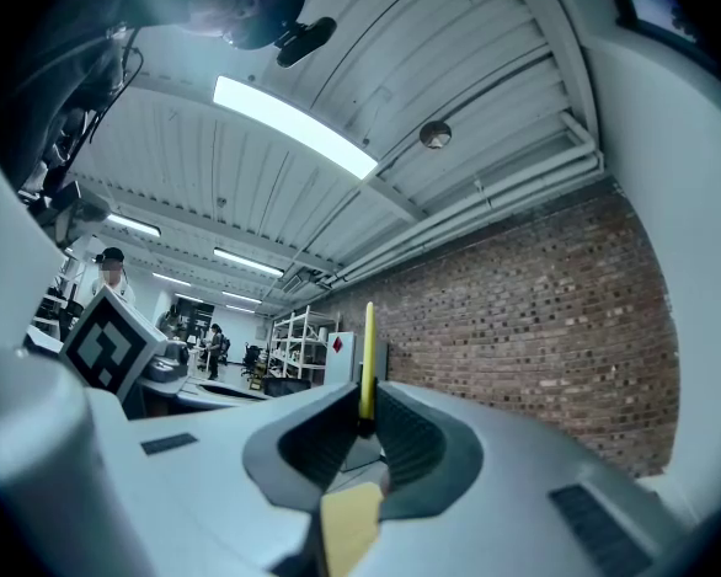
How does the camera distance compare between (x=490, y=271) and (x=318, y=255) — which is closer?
(x=490, y=271)

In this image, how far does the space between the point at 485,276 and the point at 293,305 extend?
169.57 inches

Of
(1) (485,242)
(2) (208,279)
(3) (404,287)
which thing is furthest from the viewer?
(2) (208,279)

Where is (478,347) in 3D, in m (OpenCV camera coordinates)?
(0.967, 0.491, 1.330)

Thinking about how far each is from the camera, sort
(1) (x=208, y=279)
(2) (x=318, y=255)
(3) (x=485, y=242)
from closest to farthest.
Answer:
1. (3) (x=485, y=242)
2. (2) (x=318, y=255)
3. (1) (x=208, y=279)

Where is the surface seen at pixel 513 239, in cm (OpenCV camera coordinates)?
(130.7, -42.8, 127.8)

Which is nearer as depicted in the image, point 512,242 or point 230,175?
point 512,242

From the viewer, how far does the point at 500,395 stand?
1.064 meters

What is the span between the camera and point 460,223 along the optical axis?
147.0cm

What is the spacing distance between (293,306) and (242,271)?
1.501m

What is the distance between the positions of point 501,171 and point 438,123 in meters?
0.980

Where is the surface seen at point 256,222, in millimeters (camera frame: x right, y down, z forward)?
(-1430, -908, 2305)

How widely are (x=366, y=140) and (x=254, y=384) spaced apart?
5.241 meters

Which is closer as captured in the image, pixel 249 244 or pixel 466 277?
pixel 466 277

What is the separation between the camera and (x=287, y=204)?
1.996 m

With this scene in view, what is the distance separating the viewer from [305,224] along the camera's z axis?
92.06 inches

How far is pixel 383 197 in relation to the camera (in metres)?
1.589

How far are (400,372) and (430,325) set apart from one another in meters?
0.622

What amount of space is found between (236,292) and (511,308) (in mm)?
5385

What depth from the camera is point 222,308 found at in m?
4.658

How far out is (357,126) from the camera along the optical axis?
1132 millimetres

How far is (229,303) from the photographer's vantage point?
14.676ft

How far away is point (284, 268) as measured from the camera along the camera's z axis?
3.598m
